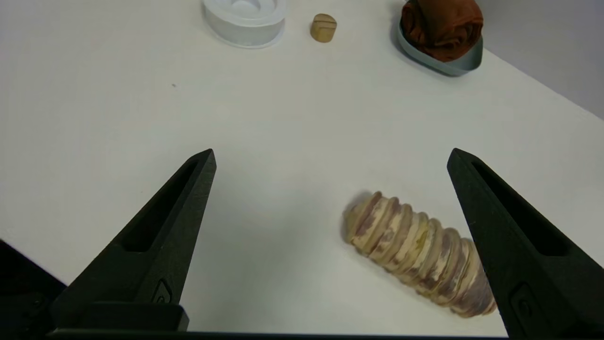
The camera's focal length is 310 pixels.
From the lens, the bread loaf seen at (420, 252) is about 0.262 m away.
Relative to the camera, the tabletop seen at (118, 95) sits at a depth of 0.309 m.
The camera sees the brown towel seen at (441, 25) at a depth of 0.391 m.
